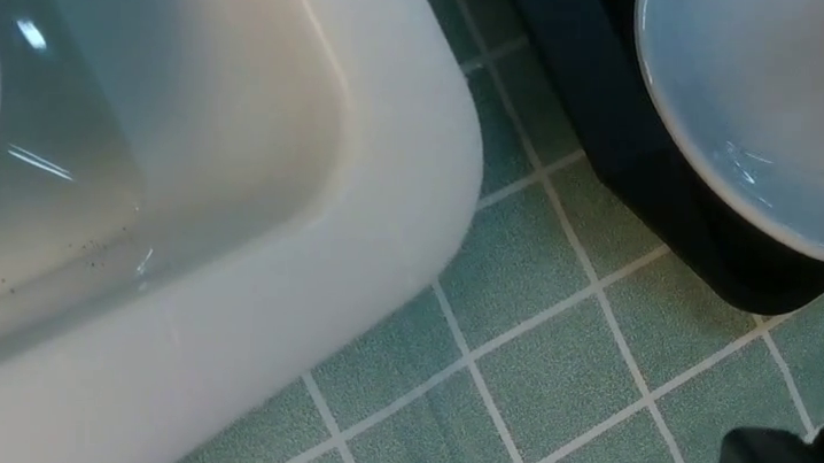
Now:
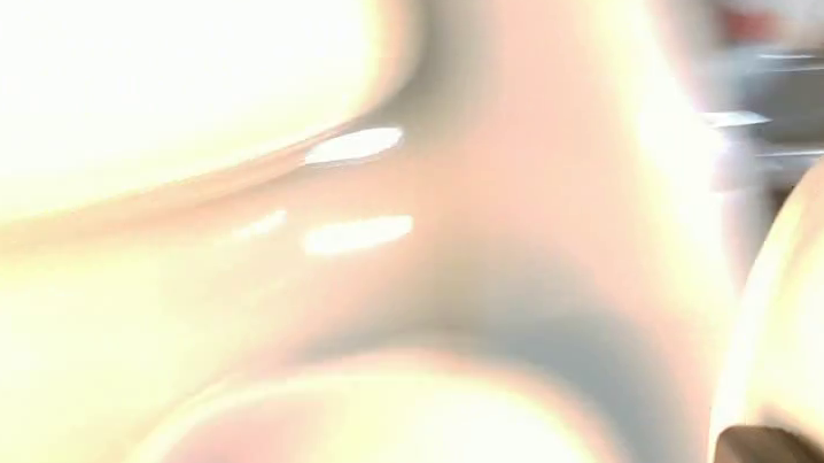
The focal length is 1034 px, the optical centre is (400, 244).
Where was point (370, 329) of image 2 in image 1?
out of view
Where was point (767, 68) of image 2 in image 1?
out of view
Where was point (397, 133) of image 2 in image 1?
out of view
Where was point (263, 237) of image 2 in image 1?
out of view
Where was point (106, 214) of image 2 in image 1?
out of view
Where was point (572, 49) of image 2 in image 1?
out of view
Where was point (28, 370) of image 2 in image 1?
out of view
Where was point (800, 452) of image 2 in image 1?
on the gripper
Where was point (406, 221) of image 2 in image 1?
out of view
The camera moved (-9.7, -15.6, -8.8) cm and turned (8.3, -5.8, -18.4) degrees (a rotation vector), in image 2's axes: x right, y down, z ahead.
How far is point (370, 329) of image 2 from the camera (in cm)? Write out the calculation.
Match in image 1: out of view, so can't triangulate
Depth by eye ~ 37.4 cm
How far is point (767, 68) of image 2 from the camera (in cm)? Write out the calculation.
Match in image 1: out of view, so can't triangulate
Depth by eye ~ 40.1 cm
